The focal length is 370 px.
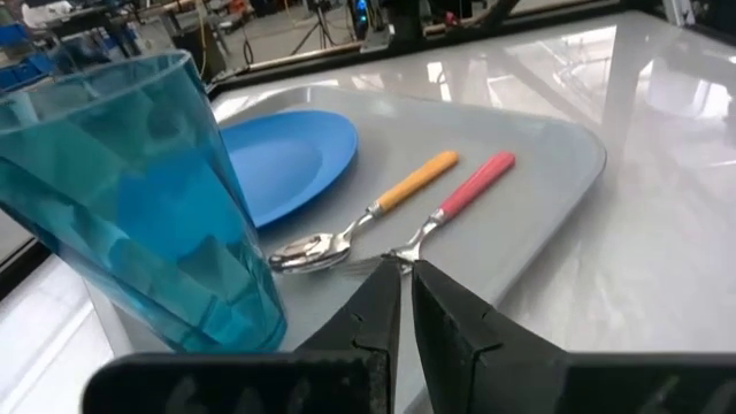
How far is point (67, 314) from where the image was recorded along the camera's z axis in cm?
31.1

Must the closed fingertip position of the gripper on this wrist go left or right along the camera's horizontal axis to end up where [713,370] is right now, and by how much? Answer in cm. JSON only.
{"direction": "right", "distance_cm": 2.2}

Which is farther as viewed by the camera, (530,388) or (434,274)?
(434,274)

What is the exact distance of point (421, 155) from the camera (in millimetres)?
386

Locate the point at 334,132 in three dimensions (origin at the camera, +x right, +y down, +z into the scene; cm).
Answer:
(-4.2, -8.8, 42.3)

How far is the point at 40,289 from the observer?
0.34 m

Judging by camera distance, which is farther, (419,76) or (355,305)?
(419,76)

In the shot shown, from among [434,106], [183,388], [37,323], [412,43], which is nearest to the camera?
[183,388]

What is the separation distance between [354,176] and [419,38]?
0.40 m

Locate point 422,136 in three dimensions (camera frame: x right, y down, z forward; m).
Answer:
(0.058, -0.083, 0.419)

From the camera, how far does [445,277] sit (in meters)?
0.09

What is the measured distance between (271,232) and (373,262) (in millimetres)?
104

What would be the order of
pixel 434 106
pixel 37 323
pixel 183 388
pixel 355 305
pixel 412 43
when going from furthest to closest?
pixel 412 43, pixel 434 106, pixel 37 323, pixel 355 305, pixel 183 388

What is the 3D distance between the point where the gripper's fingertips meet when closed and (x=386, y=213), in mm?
219

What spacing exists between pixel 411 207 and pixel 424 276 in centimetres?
23.7

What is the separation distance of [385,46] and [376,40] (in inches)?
1.90

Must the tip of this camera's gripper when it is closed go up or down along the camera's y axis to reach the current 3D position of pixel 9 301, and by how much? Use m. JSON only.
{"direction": "down", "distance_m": 0.065}

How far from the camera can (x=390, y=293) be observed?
0.268 ft

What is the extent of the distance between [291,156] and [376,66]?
0.33m

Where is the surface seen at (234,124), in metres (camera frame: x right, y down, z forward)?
(-0.197, -0.123, 0.533)

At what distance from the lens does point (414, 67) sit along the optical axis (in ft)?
2.04

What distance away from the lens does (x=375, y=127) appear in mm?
461

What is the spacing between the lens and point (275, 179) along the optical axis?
0.40 m

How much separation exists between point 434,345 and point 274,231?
0.891ft

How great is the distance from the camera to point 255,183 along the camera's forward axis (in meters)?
0.41

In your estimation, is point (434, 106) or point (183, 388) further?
point (434, 106)

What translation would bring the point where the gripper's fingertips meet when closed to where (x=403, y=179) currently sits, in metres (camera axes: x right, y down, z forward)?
(0.020, -0.048, 0.249)
